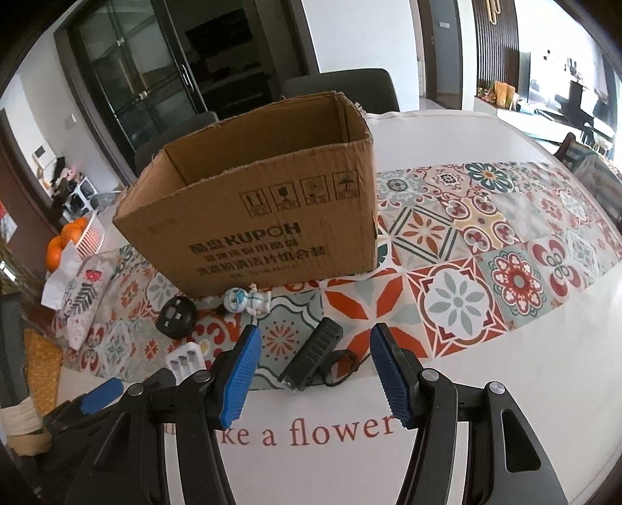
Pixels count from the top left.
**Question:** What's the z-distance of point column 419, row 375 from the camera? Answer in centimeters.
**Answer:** 7.5cm

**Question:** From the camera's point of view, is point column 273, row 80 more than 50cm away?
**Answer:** yes

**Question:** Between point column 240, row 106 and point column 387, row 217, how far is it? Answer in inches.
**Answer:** 131.4in

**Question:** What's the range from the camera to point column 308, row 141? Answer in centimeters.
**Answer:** 26.4cm

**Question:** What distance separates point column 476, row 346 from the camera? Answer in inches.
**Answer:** 7.1in

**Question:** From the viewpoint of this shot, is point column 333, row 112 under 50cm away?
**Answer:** yes

